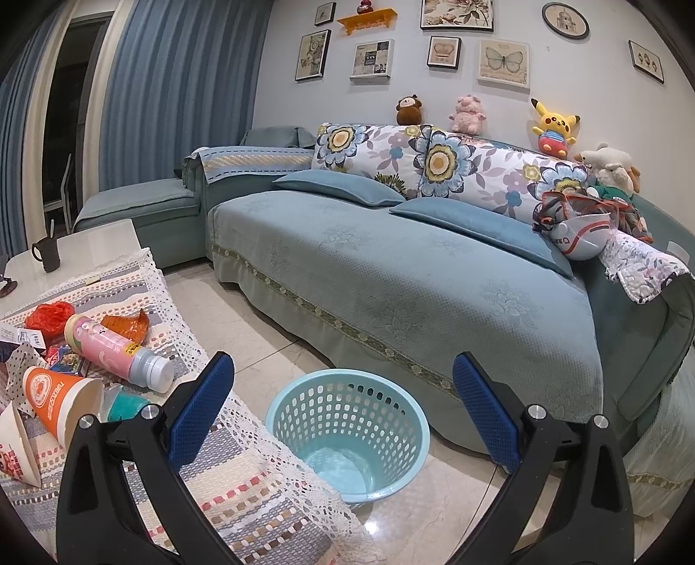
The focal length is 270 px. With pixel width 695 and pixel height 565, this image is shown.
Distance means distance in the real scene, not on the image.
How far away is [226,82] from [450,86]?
201.3cm

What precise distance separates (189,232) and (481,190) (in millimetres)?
1410

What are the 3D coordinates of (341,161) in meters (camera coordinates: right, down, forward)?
(-0.026, -0.609, 1.255)

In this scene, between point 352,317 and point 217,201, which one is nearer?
point 352,317

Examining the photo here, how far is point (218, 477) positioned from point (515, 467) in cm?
22.6

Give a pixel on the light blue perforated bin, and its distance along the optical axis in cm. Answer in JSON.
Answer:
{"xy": [348, 430], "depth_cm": 55.3}

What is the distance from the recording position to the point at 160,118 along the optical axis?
4.946 feet

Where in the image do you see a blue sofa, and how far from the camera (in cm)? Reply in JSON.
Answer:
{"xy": [413, 269], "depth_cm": 59.5}

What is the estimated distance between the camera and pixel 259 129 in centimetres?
199.1

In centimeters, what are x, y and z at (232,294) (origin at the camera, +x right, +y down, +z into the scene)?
(-52.9, 5.1, 116.7)

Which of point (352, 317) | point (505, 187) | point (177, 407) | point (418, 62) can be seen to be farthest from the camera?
point (418, 62)

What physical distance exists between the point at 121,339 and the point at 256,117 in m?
2.62

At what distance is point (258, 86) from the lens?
2.01 meters

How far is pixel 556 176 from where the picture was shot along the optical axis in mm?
716

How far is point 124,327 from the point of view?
0.29m

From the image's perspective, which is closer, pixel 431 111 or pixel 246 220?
pixel 246 220

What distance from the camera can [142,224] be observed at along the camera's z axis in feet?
3.32

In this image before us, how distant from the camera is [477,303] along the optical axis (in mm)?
497

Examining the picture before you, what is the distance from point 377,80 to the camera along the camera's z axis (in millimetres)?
1333

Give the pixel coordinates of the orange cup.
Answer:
(57, 400)
